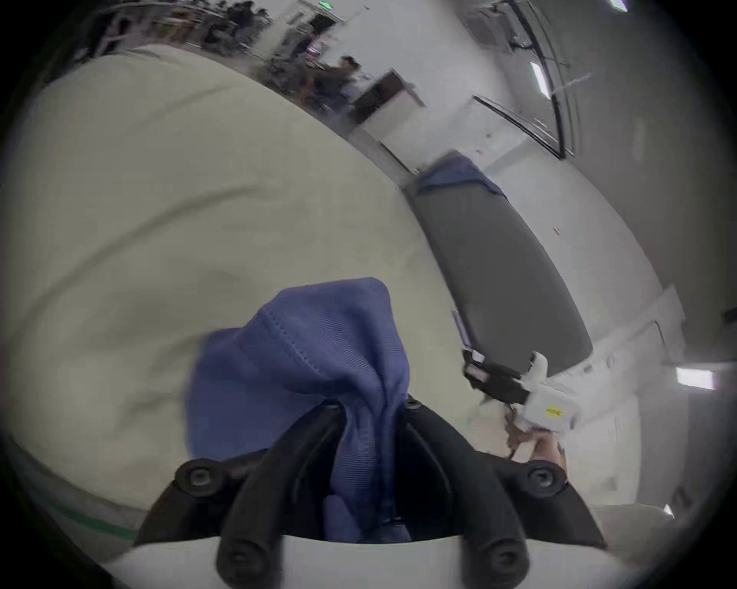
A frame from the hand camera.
How far from the camera would you say the surface at (370,265) is?
Answer: Approximately 59.8 centimetres.
How far from the camera would you say the surface at (393,143) is?
Answer: Approximately 628.9 centimetres.
How far from the camera would you say the surface at (198,207) is?
Answer: Approximately 26.1 centimetres.
How far from the camera would you say the surface at (408,275) is?
Answer: Approximately 77.7 centimetres.
How far from the camera would you say the surface at (251,166) is?
Answer: Approximately 39.7 centimetres.
How far from the camera would you say the surface at (441,239) is?
Answer: Approximately 109.2 centimetres.
